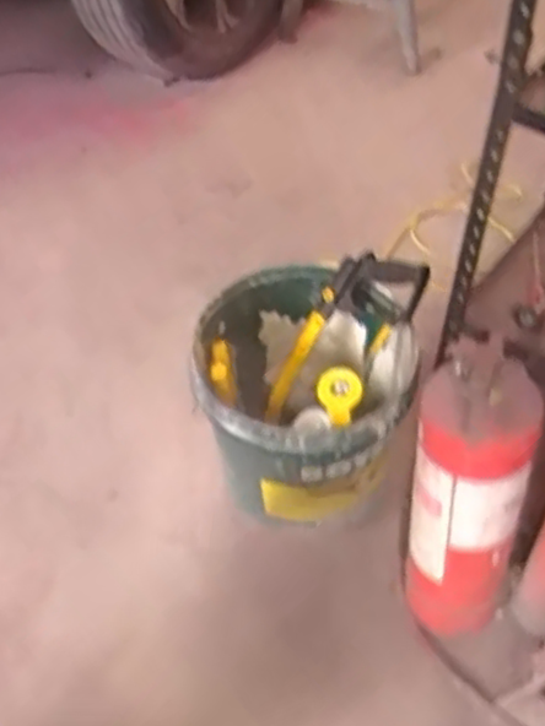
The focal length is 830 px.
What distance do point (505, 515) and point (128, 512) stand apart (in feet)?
2.069

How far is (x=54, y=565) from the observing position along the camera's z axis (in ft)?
4.158

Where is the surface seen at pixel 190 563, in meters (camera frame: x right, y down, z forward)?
(-0.124, 0.308, 1.271)

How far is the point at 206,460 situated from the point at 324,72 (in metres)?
1.265

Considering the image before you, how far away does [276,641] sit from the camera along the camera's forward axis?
1187 mm

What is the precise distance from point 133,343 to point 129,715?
0.668 metres

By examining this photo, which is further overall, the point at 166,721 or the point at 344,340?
the point at 344,340

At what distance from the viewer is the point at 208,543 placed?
4.212 ft

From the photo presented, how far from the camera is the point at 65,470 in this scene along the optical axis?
4.477ft

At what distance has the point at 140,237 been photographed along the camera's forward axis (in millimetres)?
1810

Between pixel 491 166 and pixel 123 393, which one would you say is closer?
pixel 491 166

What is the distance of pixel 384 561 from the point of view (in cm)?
119.6

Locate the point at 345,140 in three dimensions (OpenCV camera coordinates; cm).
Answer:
(18.4, -55.3, 207.6)

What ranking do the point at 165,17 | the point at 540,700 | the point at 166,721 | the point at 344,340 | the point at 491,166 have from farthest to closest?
the point at 165,17 → the point at 344,340 → the point at 166,721 → the point at 540,700 → the point at 491,166

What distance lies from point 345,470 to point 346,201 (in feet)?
3.273

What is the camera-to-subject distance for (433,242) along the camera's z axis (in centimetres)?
179.4

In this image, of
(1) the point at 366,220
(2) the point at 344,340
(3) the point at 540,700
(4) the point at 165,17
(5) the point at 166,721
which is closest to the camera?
(3) the point at 540,700

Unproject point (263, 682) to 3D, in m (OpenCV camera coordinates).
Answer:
(-0.012, 0.450, 1.158)

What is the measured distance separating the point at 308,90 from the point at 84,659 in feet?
5.046

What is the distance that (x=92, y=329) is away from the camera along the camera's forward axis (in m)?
1.570

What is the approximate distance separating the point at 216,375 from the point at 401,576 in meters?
0.387

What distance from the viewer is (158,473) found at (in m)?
1.359

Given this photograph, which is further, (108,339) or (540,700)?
(108,339)
